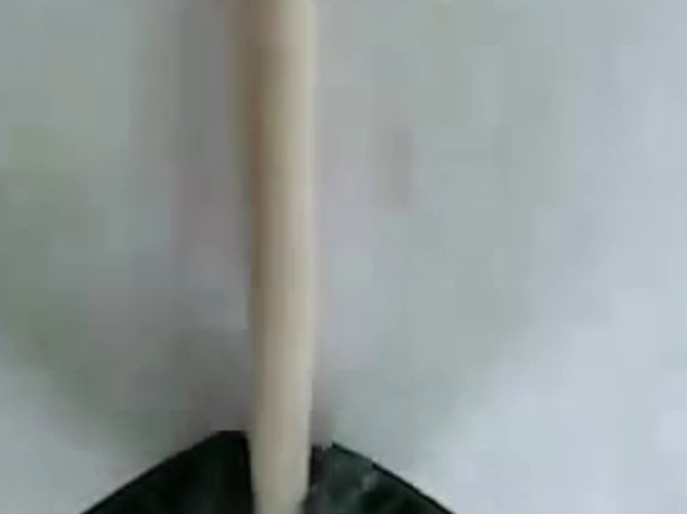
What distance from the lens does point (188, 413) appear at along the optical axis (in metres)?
0.137

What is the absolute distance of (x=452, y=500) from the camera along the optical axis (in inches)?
5.66

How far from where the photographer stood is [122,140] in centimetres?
12.5

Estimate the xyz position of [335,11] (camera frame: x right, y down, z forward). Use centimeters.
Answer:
(-0.1, -2.6, 12.2)

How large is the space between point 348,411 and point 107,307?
0.031m

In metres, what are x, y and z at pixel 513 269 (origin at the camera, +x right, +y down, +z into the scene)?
(0.020, 0.002, 0.134)

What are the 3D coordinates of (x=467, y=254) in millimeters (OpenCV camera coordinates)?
(14, 0, 133)

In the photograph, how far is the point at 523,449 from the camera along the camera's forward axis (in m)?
0.143

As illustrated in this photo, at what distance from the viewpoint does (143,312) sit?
13.2 centimetres

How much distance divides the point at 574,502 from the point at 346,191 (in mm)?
51

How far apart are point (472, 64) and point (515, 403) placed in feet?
0.137

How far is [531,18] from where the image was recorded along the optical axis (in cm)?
12.5

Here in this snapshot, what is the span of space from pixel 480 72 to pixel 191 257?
1.49 inches

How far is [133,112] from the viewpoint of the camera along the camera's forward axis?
0.124 metres

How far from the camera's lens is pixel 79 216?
0.127m

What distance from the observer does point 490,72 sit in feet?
0.414
